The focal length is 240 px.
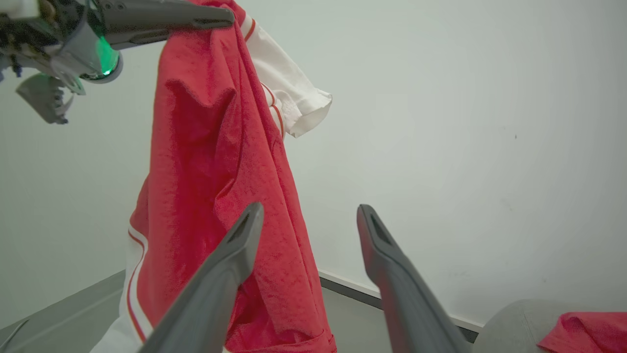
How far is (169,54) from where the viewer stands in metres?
0.145

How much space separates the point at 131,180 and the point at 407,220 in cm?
82.2

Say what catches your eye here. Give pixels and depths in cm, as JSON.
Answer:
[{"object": "cloth", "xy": [210, 172], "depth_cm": 16.0}]

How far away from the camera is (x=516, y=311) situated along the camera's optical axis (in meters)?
0.414

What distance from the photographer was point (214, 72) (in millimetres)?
153

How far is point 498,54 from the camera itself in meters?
0.510

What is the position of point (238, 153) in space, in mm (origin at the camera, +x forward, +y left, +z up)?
(159, 48, 28)

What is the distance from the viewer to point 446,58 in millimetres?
560

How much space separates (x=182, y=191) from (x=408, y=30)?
67.8 centimetres

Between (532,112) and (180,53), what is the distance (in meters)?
0.682

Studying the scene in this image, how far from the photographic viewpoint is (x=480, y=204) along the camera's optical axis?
0.596 meters

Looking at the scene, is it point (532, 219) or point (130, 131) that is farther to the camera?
point (130, 131)

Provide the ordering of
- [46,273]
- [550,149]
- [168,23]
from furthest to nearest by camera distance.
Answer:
[46,273] > [550,149] > [168,23]

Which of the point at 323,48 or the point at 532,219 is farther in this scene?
the point at 323,48

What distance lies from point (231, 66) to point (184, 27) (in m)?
0.036

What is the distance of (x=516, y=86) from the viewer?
50.9cm

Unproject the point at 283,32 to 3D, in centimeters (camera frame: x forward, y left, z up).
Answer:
(73.7, 8.8, 50.9)

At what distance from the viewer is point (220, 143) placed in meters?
0.156
